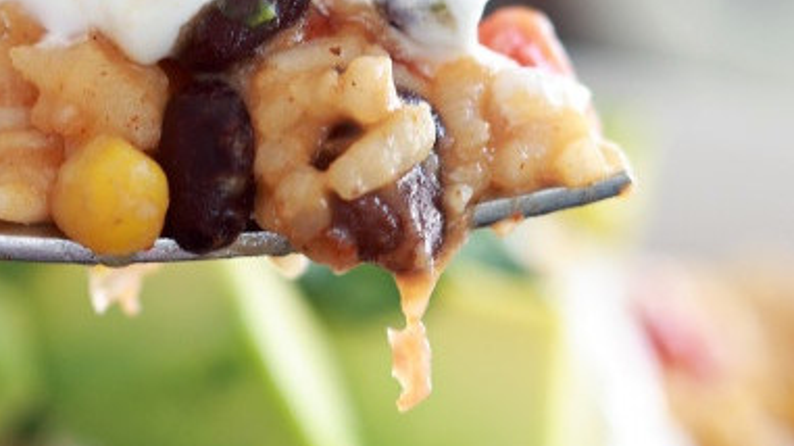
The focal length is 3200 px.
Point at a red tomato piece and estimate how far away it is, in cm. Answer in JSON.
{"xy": [526, 38], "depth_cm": 25.0}
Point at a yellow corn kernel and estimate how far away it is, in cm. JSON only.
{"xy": [111, 196], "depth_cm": 22.7}
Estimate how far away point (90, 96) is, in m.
0.232
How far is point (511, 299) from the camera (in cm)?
30.8
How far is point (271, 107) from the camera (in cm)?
23.2
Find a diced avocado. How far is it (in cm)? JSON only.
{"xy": [217, 424], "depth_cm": 30.1}
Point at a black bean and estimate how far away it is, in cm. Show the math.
Position in the image: (207, 165)
Endpoints: (207, 78), (209, 251)
Size in the image = sqrt((209 - 207)**2 + (251 - 78)**2) = 173 px
Actual size ~ 1.2 cm
Distance from the camera = focal length * actual size / size in the image = 3200 * 1.2 / 173 = 22.2 cm
